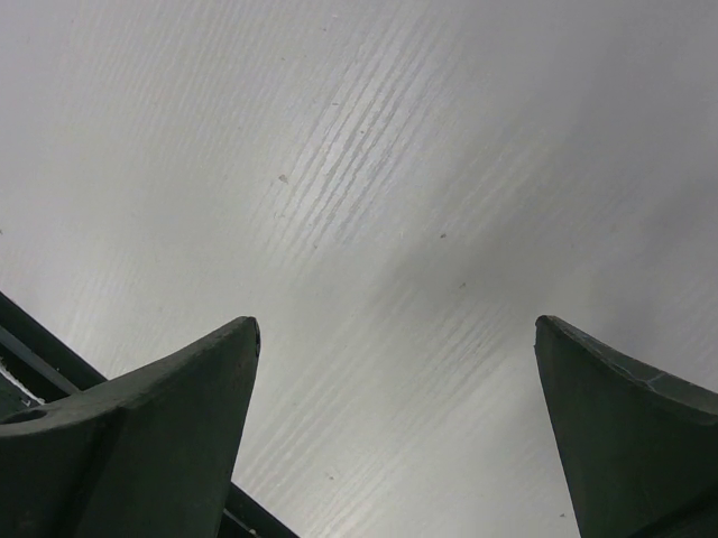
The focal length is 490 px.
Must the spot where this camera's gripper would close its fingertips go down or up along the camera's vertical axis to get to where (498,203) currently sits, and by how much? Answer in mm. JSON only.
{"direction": "up", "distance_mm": 41}

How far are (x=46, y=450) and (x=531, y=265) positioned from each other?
0.495 ft

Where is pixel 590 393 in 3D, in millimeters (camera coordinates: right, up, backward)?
(51, -28, -102)

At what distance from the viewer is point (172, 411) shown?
0.10 meters

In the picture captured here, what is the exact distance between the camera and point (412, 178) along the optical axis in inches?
7.10

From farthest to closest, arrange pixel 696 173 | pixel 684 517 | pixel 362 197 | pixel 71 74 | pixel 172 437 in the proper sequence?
pixel 71 74 > pixel 362 197 > pixel 696 173 > pixel 172 437 > pixel 684 517

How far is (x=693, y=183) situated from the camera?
14.8cm

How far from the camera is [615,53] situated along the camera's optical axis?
14.7 centimetres

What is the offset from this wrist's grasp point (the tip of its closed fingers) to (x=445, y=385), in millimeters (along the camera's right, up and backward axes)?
(24, -30, -47)

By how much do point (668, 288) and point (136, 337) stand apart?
23.5cm

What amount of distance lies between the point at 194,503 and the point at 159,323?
0.15 meters

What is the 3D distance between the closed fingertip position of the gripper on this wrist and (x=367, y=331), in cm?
5.5

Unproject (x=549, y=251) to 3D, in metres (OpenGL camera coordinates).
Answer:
(0.069, 0.006, -0.169)

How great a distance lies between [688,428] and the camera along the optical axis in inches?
2.63

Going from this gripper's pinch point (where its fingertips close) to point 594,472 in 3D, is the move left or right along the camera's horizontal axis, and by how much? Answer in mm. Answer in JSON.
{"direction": "right", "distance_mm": 40}

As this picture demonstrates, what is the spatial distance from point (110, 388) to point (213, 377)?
25mm

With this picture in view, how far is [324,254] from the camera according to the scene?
0.20 meters

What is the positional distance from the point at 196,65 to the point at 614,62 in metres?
0.16

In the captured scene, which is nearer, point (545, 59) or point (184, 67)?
point (545, 59)

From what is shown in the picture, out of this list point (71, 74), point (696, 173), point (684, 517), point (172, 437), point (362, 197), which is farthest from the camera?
point (71, 74)

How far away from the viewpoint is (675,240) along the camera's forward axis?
0.15 metres

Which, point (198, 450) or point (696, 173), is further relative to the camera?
point (696, 173)

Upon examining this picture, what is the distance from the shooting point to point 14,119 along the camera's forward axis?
24.0cm

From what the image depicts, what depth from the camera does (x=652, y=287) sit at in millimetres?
160

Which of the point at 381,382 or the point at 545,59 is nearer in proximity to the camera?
the point at 545,59

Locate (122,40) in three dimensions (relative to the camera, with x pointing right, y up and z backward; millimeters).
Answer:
(-97, 95, -209)

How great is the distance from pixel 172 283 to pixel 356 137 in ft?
0.37
